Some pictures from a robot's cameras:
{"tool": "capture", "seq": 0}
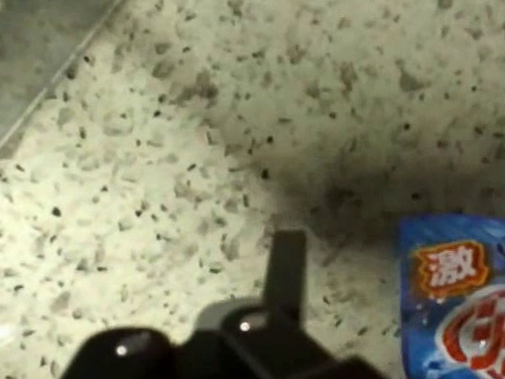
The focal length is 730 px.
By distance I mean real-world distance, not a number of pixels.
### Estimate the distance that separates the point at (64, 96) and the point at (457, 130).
11.1 centimeters

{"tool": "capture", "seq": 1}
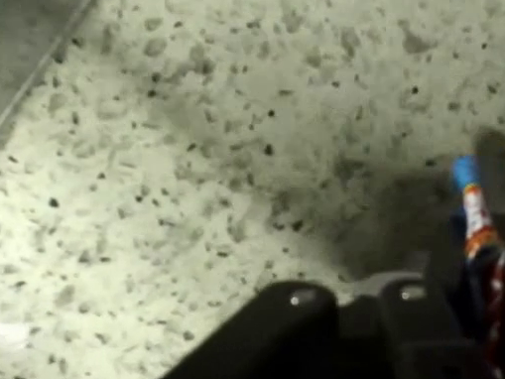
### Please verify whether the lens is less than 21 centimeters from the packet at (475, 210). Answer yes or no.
yes

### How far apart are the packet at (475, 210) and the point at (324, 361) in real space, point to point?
6.4 centimeters

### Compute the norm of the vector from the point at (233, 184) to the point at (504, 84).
7.6 centimeters

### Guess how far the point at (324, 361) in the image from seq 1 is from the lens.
11.2 centimeters

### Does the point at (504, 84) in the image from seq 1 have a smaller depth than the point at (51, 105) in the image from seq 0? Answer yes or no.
yes

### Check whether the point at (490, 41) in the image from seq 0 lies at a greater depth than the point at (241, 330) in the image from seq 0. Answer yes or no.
yes

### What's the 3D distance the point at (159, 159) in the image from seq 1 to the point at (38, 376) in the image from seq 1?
6.3 centimeters

